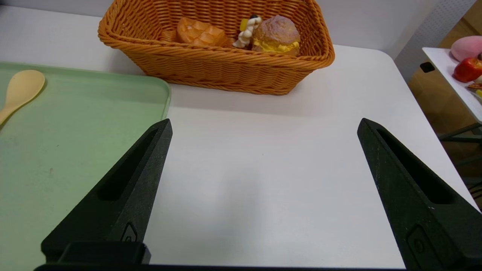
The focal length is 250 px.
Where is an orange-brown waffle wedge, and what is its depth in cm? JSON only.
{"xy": [198, 33], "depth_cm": 37.4}
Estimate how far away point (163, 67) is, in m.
0.333
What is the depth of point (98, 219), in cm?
6.8
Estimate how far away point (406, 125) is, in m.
0.382
